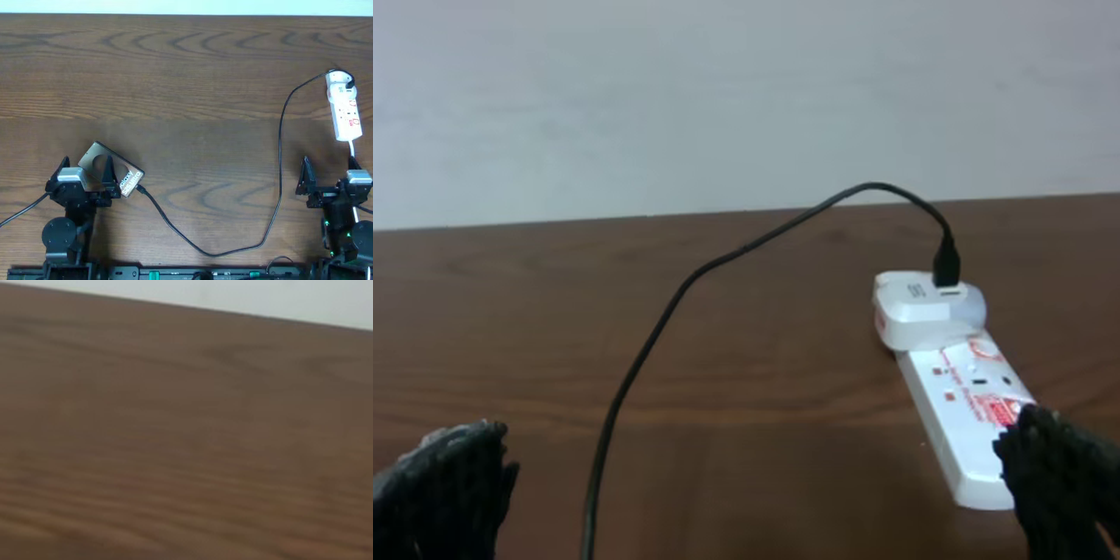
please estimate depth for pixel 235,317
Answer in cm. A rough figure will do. Somewhere near 59 centimeters.
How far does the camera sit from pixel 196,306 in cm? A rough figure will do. Its depth is about 61 centimeters.
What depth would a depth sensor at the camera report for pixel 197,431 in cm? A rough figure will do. Somewhere near 42 centimeters.
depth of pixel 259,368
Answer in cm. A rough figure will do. 51 centimeters, roughly.
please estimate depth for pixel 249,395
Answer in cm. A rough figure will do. Depth: 47 centimeters.
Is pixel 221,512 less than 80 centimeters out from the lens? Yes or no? yes
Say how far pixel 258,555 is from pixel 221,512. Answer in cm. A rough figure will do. I'd say 4 centimeters.
